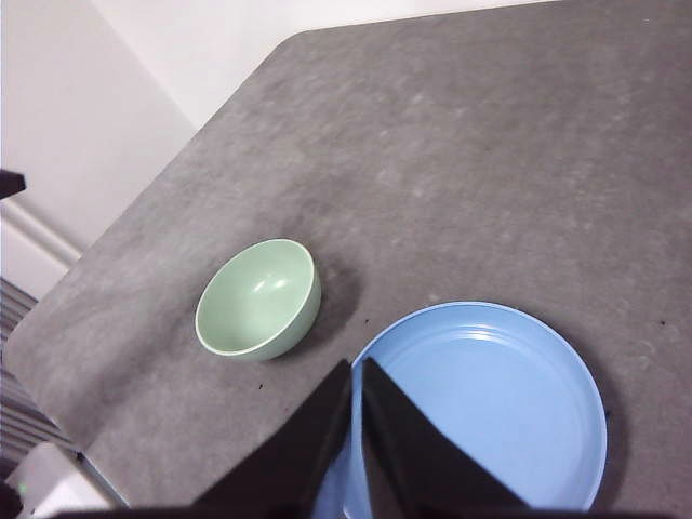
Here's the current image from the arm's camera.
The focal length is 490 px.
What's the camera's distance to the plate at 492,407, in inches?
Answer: Approx. 14.6 in
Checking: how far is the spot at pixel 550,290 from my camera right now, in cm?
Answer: Approx. 41.2 cm
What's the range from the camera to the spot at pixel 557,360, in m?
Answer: Approx. 0.359 m
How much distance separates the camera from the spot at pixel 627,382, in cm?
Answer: Approx. 34.5 cm
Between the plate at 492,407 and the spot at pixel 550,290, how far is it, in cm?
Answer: Approx. 11.3 cm
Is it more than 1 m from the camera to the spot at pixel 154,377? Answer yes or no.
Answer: No
